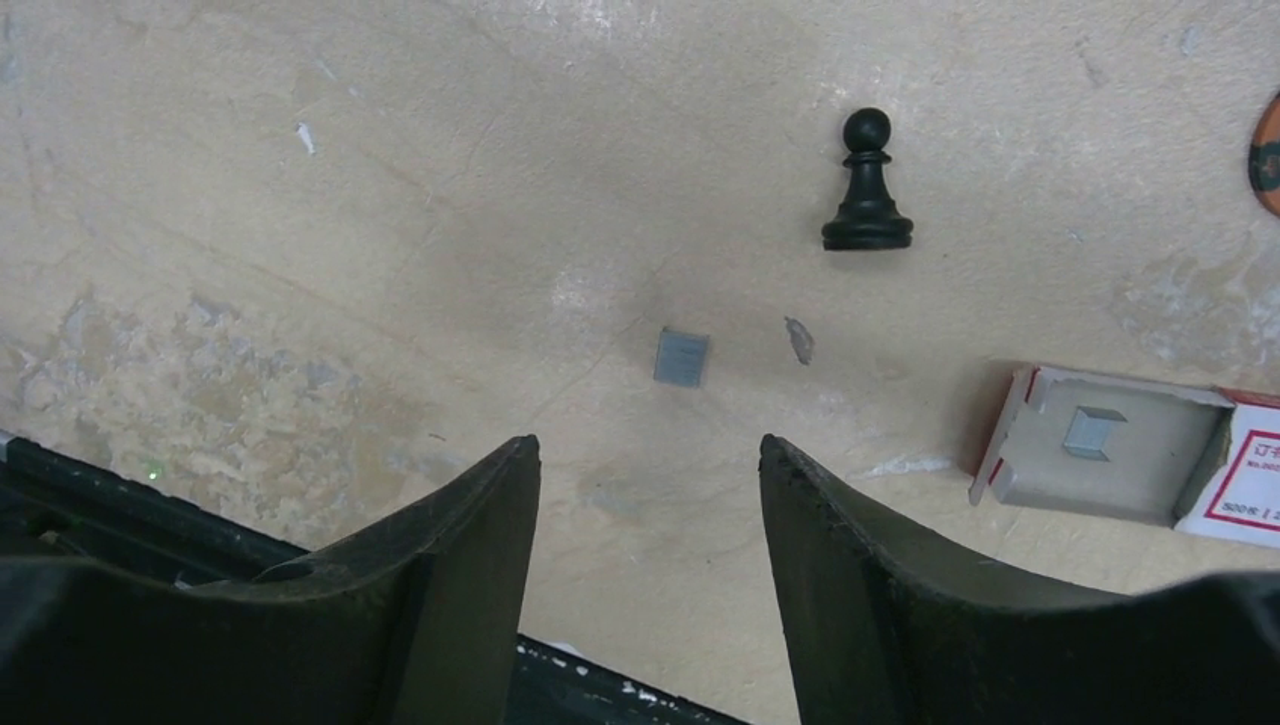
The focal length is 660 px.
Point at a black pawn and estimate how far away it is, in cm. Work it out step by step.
Location: (868, 227)
Opposite edges: (867, 109), (867, 249)
Size in pixels = 249 − 109 = 140 px
Real size ≈ 3.2 cm
Distance = focal length × real size ÷ size in pixels = 660 × 3.2 ÷ 140 = 15.1 cm
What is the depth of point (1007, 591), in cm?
6.3
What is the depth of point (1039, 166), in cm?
15.6
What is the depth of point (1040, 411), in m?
0.174
